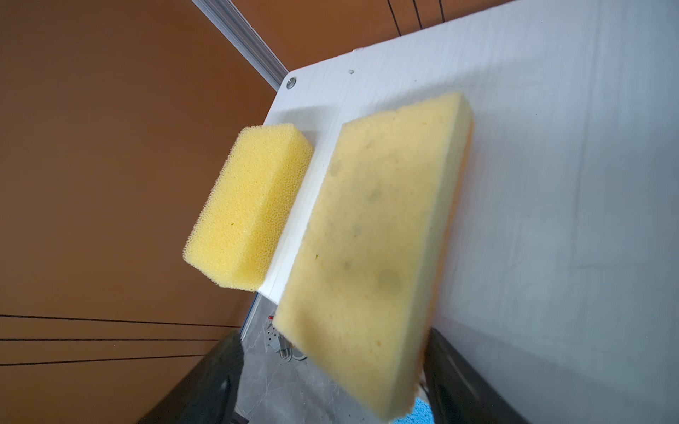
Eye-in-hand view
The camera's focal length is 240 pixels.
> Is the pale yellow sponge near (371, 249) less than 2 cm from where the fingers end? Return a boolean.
false
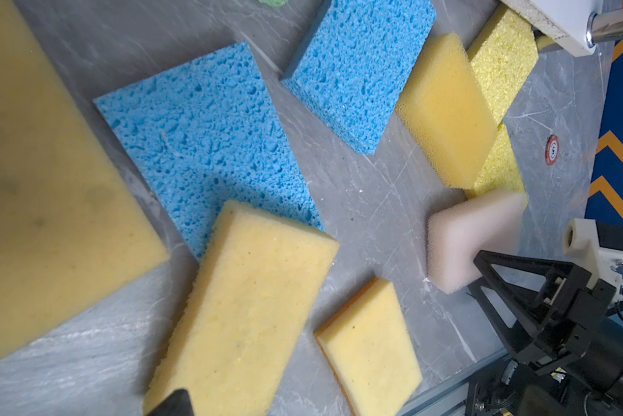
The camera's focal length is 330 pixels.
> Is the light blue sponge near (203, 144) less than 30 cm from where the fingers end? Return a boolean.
true
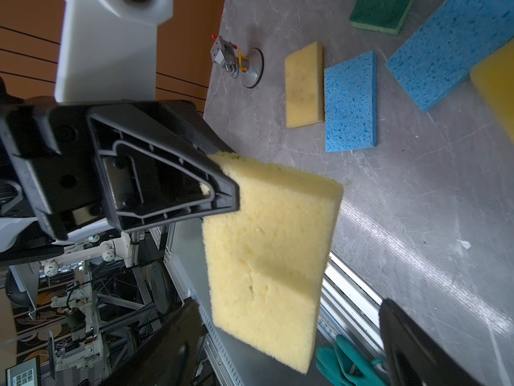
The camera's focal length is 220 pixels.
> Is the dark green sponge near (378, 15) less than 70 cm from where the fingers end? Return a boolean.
true
